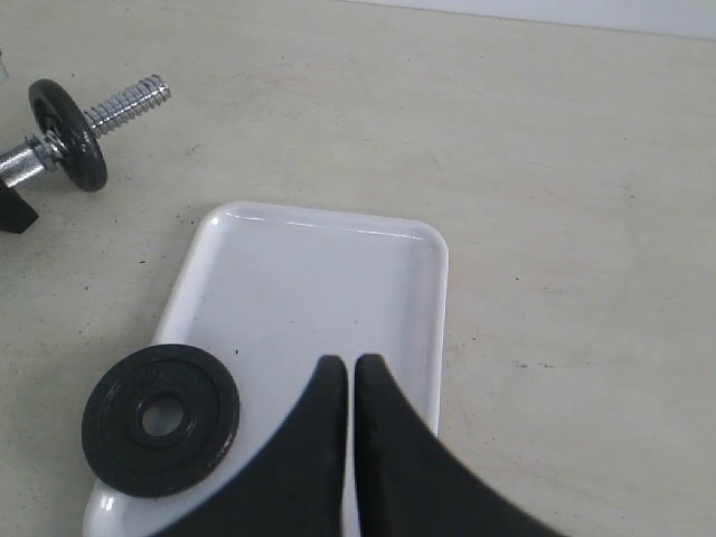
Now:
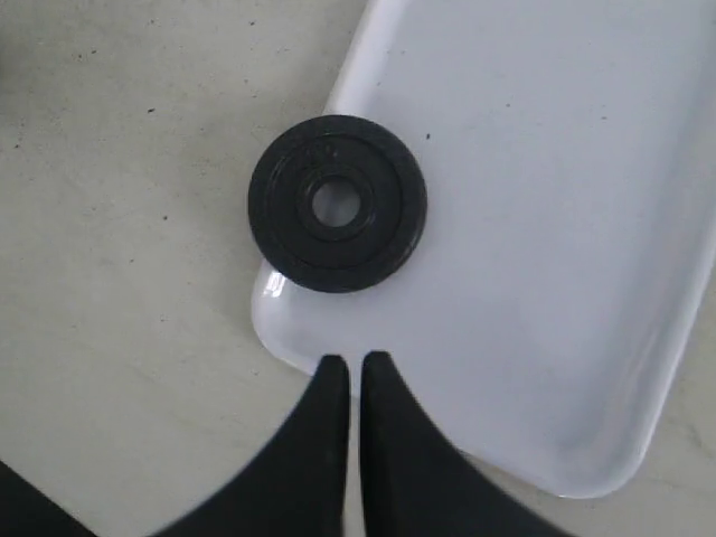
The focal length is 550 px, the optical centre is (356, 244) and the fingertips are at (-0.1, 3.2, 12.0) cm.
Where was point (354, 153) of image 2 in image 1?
[176, 372]
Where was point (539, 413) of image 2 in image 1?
out of view
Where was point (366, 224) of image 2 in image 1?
[189, 427]
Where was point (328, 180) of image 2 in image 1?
[155, 397]
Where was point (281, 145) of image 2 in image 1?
[113, 376]
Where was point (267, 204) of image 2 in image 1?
[100, 426]
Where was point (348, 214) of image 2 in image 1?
[173, 422]
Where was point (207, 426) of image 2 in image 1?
out of view
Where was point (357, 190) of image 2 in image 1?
[180, 401]
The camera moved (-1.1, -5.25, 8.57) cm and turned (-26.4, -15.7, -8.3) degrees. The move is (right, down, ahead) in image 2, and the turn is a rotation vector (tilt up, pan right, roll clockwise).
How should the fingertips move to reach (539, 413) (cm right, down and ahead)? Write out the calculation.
Match in image 1: out of view, so can't triangulate
Estimated depth ≈ 26.1 cm
Right of the camera = (x − centre x) × depth / focal length = (539 − 356) × 26.1 / 550 = 8.7 cm
Down from the camera = (y − centre y) × depth / focal length = (413 − 244) × 26.1 / 550 = 8.0 cm
From the fingertips = (right, down, depth) − fingertips = (8.7, 8.0, 26.1) − (-0.1, 3.2, 12.0) = (8.8, 4.8, 14.1) cm
Would the fingertips close on that exact spot? no
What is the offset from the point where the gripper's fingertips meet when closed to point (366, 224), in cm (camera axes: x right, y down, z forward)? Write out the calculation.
Match in image 1: (189, 427)
Lens distortion: small
Without the rotation = (189, 427) rotated by (26.4, 15.7, 8.3) degrees = (345, 151)
Disparity in y = 151 − 224 = -73 px
Pixels from centre = 151 − 244 = -93 px
Depth = (focal length × move down − pixels from centre × move ahead) / disparity = (550 × (-5.25) − (-93) × 8.57) / (-73) = (-2887.5 − (-797.01)) / (-73) = -2090.49 / (-73) = 28.6 cm
Right of the camera = (x − centre x) × depth / focal length = (366 − 356) × 28.6 / 550 = 0.5 cm
Down from the camera = (y − centre y) × depth / focal length = (224 − 244) × 28.6 / 550 = -1.0 cm
From the fingertips = (right, down, depth) − fingertips = (0.5, -1.0, 28.6) − (-0.1, 3.2, 12.0) = (0.6, -4.2, 16.6) cm
Would the fingertips close on that exact spot? no
